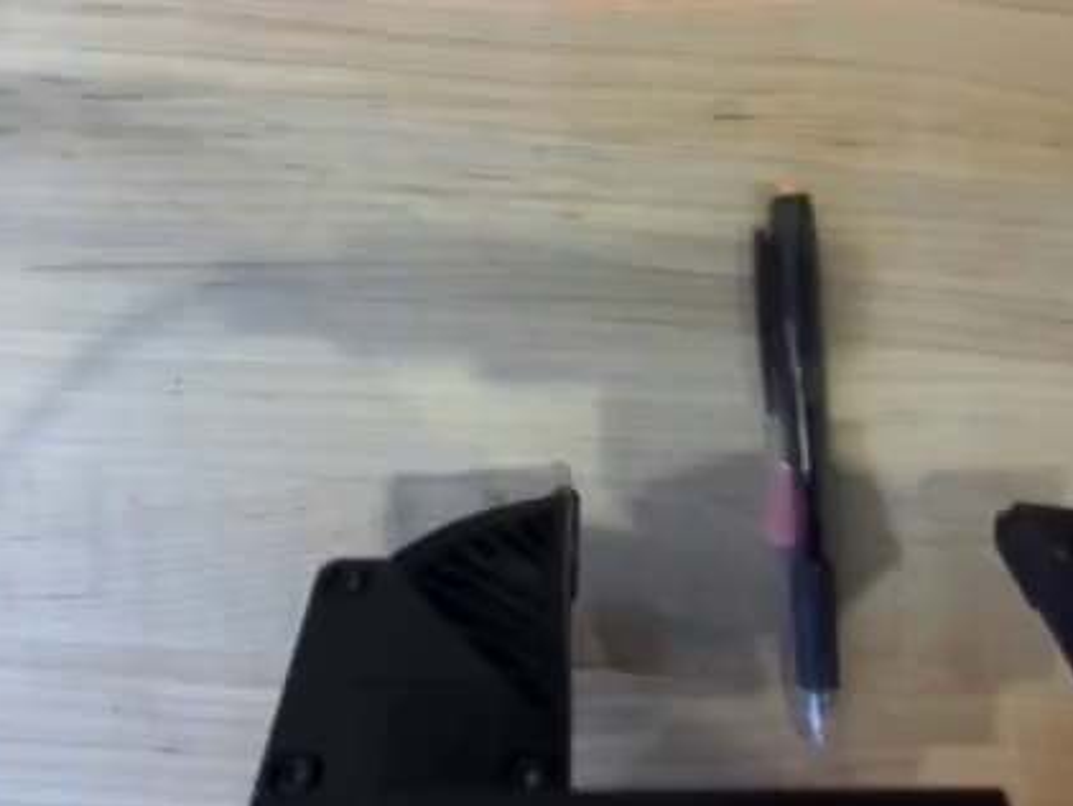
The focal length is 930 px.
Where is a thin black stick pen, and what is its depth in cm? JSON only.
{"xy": [791, 460], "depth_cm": 24.4}
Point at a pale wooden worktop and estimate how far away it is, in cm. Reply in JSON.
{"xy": [159, 304], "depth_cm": 23.3}
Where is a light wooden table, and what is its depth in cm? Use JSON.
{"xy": [85, 304], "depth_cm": 23.1}
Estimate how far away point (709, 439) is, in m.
0.25
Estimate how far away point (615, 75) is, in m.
0.24
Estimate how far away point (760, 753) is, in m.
0.25
